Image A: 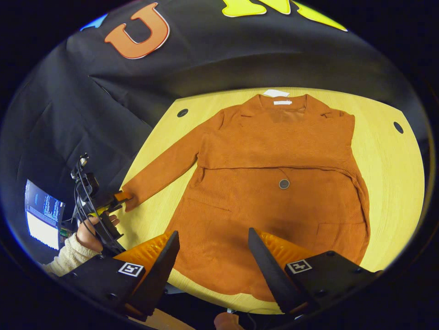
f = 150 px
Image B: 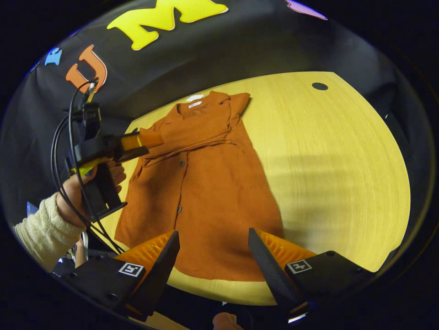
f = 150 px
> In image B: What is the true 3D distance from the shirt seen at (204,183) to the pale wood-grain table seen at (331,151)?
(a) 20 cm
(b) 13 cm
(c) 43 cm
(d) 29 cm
(d) 29 cm
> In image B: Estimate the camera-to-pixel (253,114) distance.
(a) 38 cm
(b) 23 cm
(a) 38 cm
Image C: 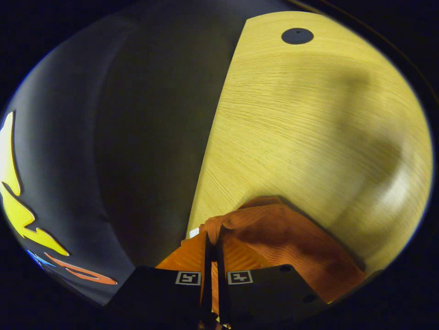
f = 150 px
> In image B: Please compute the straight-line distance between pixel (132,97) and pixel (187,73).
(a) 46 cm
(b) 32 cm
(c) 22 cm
(b) 32 cm
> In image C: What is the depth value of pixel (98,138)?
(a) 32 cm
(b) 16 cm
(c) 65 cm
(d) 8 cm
(b) 16 cm
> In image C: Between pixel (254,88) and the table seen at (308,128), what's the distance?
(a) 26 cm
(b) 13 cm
(b) 13 cm
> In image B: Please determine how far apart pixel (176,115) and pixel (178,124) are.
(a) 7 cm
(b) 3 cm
(a) 7 cm
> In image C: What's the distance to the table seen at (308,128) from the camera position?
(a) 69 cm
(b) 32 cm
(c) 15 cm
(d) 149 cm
(c) 15 cm
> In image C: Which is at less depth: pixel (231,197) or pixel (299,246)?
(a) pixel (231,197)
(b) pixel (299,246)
(b) pixel (299,246)
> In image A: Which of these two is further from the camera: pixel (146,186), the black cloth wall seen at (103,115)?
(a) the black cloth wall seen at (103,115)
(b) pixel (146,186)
(a) the black cloth wall seen at (103,115)
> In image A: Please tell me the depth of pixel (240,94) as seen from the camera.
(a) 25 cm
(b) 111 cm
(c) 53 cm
(c) 53 cm
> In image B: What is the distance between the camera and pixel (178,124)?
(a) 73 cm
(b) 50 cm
(b) 50 cm
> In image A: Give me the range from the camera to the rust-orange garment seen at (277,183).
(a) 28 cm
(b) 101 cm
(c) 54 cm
(a) 28 cm
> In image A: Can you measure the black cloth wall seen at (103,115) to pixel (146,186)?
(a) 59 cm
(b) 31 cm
(a) 59 cm
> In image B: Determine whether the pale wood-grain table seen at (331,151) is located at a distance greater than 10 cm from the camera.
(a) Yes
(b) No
(a) Yes
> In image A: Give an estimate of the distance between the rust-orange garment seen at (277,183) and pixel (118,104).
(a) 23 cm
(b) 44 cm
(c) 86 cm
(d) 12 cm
(c) 86 cm
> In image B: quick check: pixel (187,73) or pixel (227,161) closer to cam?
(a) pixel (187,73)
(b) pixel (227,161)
(b) pixel (227,161)
